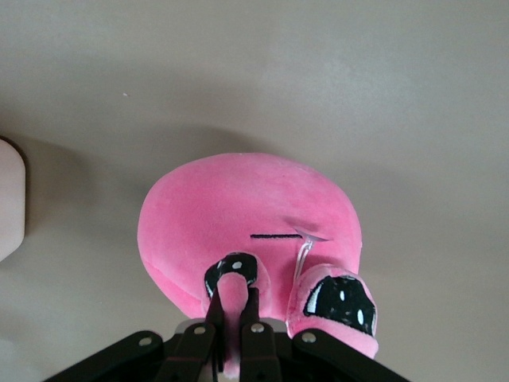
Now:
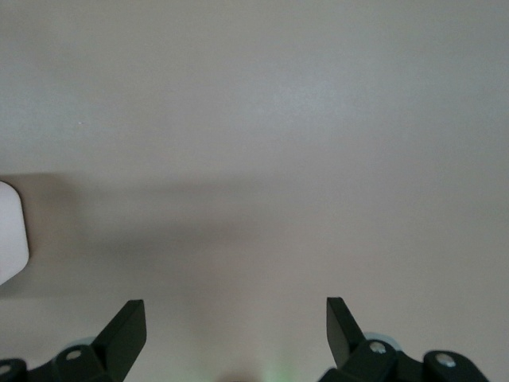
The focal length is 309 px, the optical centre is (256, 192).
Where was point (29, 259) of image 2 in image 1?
[24, 239]
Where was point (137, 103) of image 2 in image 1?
[211, 91]
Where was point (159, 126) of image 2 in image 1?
[231, 129]
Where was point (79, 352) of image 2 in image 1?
on the gripper
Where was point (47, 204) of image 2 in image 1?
[59, 181]
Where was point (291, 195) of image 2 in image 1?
[365, 259]
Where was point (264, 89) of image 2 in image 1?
[386, 124]
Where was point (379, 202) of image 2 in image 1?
[465, 296]
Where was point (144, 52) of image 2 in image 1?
[241, 22]
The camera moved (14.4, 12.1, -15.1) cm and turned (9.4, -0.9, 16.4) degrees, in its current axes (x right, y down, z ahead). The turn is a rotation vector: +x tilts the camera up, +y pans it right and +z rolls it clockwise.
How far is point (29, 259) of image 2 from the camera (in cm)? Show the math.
Same point in image 1: (24, 239)
Lens distortion: small
Without the rotation = (24, 239) rotated by (-9.4, 0.9, -16.4) degrees = (49, 358)
Parallax in y = 358 - 259 = 99 px
Pixels from centre = 358 - 192 = 166 px
Depth = (focal length * move down - pixels from centre * move ahead) / parallax = (309 * 12.1 - 166 * (-15.1)) / 99 = (3738.9 - (-2506.6)) / 99 = 6245.5 / 99 = 63.1 cm
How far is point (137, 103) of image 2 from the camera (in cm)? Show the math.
Same point in image 1: (211, 91)
Lens distortion: small
Without the rotation = (211, 91) rotated by (-9.4, 0.9, -16.4) degrees = (199, 160)
Parallax in x = 199 - 137 = 62 px
Pixels from centre = 199 - 256 = -57 px
Depth = (focal length * move right - pixels from centre * move ahead) / parallax = (309 * 14.4 - (-57) * (-15.1)) / 62 = (4449.6 - 860.7) / 62 = 3588.9 / 62 = 57.9 cm
